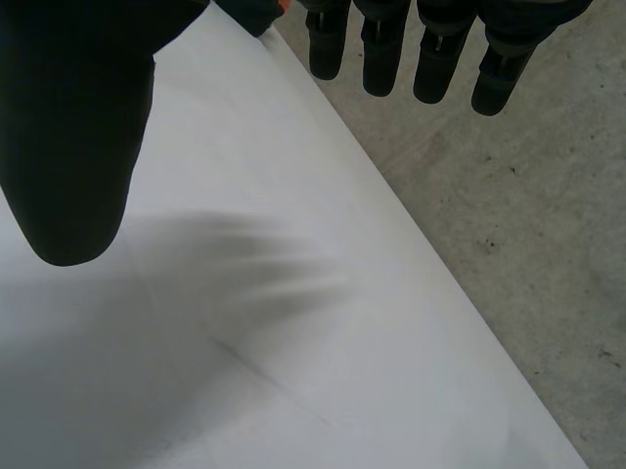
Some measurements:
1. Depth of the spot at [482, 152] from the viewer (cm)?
approximately 60.6 centimeters
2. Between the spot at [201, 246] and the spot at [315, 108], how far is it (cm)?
approximately 46.5 centimeters
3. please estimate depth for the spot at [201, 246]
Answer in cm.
approximately 21.8 centimeters
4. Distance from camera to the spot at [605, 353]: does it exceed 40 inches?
no
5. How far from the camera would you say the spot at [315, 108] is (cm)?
approximately 62.8 centimeters
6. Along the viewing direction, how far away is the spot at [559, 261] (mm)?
approximately 546 millimeters
